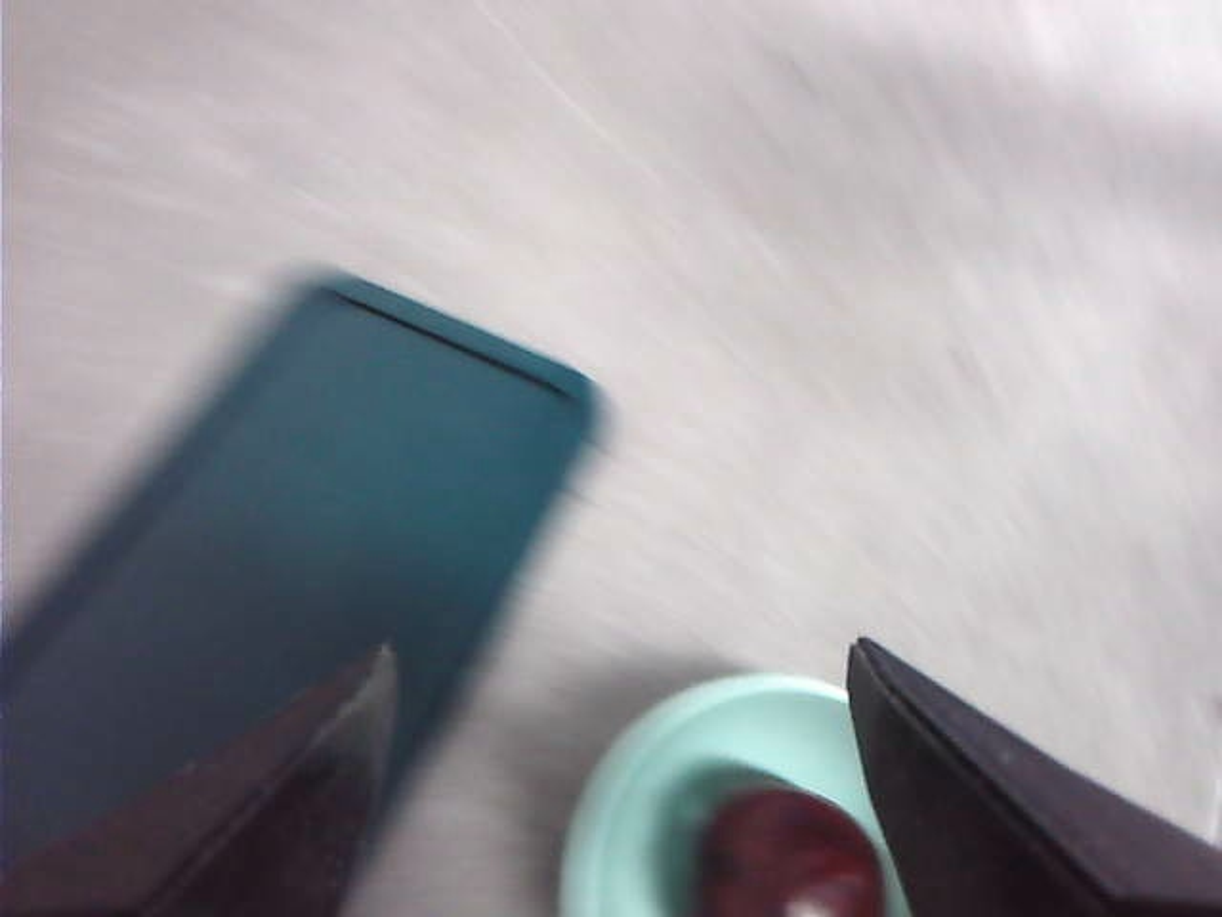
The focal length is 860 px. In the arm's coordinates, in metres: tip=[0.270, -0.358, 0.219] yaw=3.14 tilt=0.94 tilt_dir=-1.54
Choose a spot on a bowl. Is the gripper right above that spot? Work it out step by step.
Bowl: pixel (631, 805)
Going straight down, the gripper lands at: (662, 868)
Offset right in the picture ~ -0.009 m
Offset up in the picture ~ 0.016 m
Picture right, in the arm's axes = (cos(yaw), sin(yaw)) = (cos(3.14), sin(3.14)) = (-1.000, 0.002)
Picture up, in the arm's axes = (-sin(yaw), cos(yaw)) = (-0.002, -1.000)
Move = offset right * picture right + offset up * picture up = -0.009 * (-1.000, 0.002) + 0.016 * (-0.002, -1.000) = (0.009, -0.016) m
Goal = tip + move = (0.270, -0.358) + (0.009, -0.016) = (0.279, -0.374) m
Length of the move = sqrt(0.009**2 + (-0.016)**2) = 0.018 m
Lined up (within 0.02 m)? 0.018 < 0.02, so yes
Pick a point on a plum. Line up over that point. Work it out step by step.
Plum: pixel (787, 856)
Going straight down, the gripper lands at: (662, 868)
Offset right in the picture ~ 0.036 m
Offset up in the picture ~ -0.002 m
Picture right, in the arm's axes = (cos(yaw), sin(yaw)) = (cos(3.14), sin(3.14)) = (-1.000, 0.002)
Picture up, in the arm's axes = (-sin(yaw), cos(yaw)) = (-0.002, -1.000)
Move = offset right * picture right + offset up * picture up = 0.036 * (-1.000, 0.002) + (-0.002) * (-0.002, -1.000) = (-0.036, 0.002) m
Goal = tip + move = (0.270, -0.358) + (-0.036, 0.002) = (0.234, -0.356) m
Length of the move = sqrt((-0.036)**2 + 0.002**2) = 0.036 m
Already lined up (within 0.02 m)? 0.036 >= 0.02, so no
